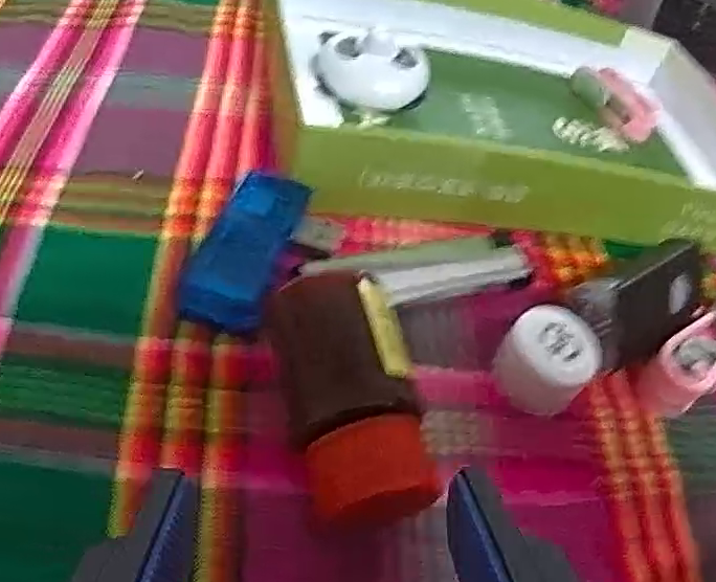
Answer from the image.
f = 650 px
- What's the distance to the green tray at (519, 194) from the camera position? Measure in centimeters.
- ~21.3 cm
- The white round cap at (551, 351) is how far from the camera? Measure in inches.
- ~6.7 in
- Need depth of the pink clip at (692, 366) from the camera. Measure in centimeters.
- ~18.8 cm
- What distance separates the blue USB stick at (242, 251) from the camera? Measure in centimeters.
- ~17.2 cm
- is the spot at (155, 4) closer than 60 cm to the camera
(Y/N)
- Y
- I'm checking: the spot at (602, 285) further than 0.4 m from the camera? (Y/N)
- N
